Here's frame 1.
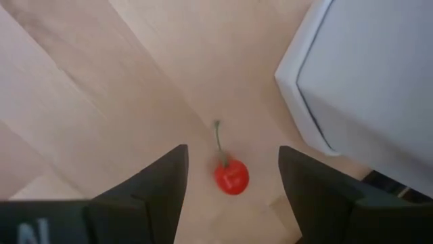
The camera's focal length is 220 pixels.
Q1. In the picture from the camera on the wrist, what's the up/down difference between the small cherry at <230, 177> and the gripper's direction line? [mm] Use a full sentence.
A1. The TCP, moving up or down in the tool frame to center on the small cherry at <230, 177>, needs to go 38 millimeters down.

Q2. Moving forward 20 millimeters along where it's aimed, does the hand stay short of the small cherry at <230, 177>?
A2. Yep.

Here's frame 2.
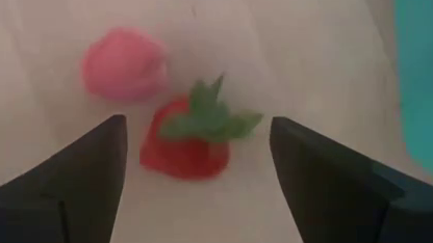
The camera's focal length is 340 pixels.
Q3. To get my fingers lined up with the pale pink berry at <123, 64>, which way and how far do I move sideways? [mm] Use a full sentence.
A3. Lining my fingers up with the pale pink berry at <123, 64> takes a sideways move of 27 millimeters to the left.

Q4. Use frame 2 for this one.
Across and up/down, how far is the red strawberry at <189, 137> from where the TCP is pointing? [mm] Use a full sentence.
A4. For a straight-on approach to the red strawberry at <189, 137>, shift the end effector 4 millimeters to the left and 9 millimeters down.

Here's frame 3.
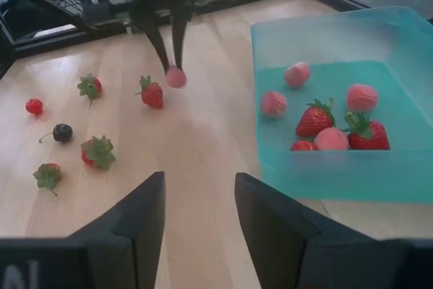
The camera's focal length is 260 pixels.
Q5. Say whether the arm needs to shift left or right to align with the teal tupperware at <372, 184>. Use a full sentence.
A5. Aligning the TCP with the teal tupperware at <372, 184> requires a shift to the right.

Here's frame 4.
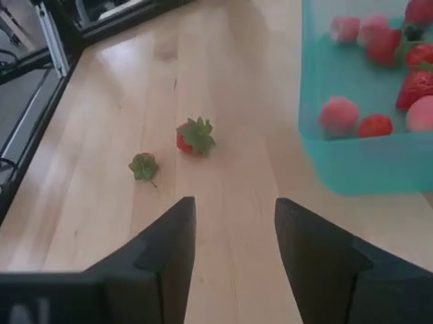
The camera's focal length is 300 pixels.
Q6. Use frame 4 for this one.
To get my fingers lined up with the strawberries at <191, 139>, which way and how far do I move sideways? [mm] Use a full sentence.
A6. The lateral move that lines the hand up with the strawberries at <191, 139> is 30 millimeters to the left.

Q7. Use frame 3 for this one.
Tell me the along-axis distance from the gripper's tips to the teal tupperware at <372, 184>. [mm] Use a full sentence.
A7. The gripper's remaining advance to be level with the teal tupperware at <372, 184> is 85 millimeters.

